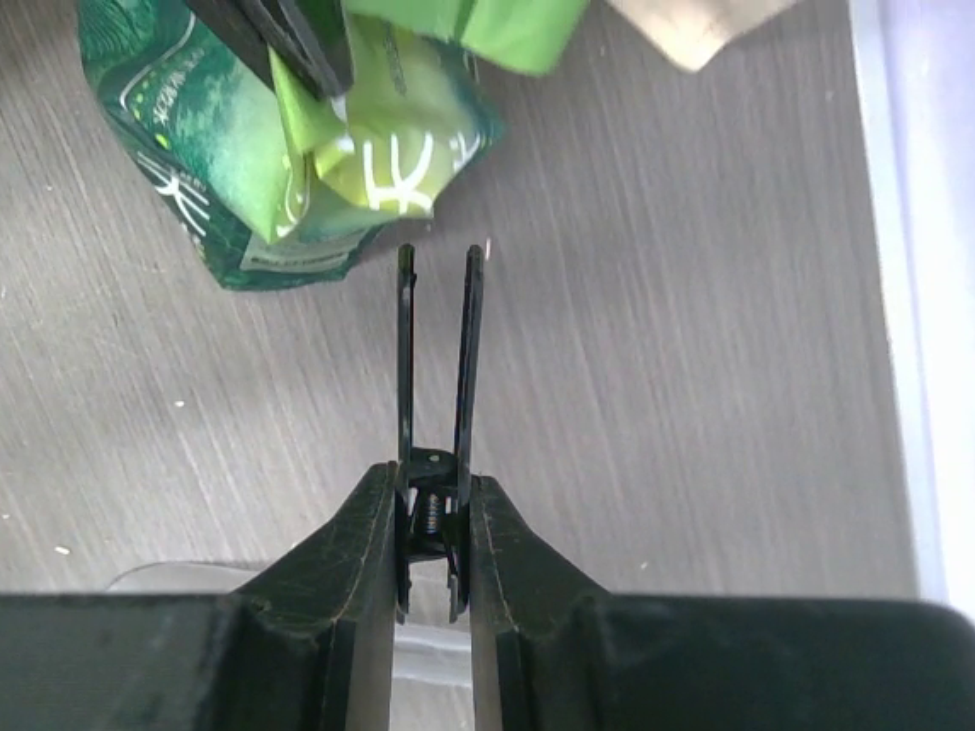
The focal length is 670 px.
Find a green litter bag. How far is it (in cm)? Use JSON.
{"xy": [237, 177], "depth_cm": 20.0}
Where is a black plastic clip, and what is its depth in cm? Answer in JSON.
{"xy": [434, 476], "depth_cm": 13.5}
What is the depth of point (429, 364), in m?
0.354
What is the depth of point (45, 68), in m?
0.294
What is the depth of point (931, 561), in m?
0.452
